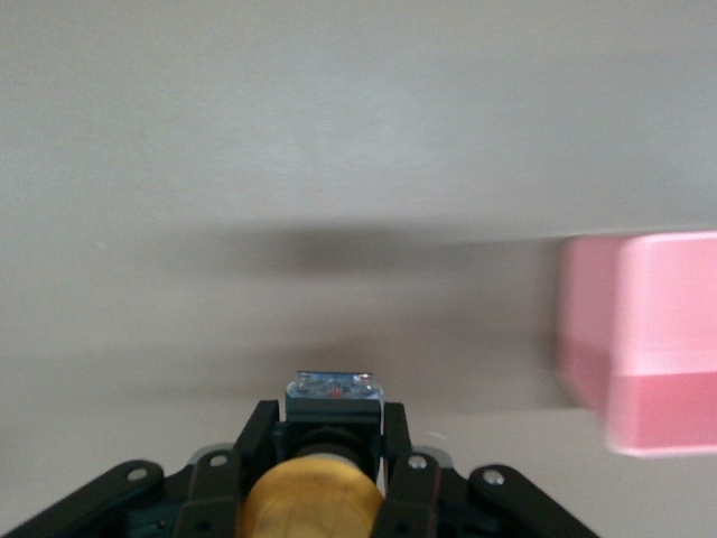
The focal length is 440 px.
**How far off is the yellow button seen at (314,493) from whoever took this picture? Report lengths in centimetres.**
It's roughly 10.7 centimetres from the lens.

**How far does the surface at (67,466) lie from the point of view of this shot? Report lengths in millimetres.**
279 millimetres.

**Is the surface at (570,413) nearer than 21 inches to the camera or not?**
yes

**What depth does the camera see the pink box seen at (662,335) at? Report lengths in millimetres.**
276 millimetres.

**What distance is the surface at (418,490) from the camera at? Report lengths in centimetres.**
Somewhere near 10.3 centimetres.

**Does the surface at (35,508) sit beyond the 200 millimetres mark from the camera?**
yes

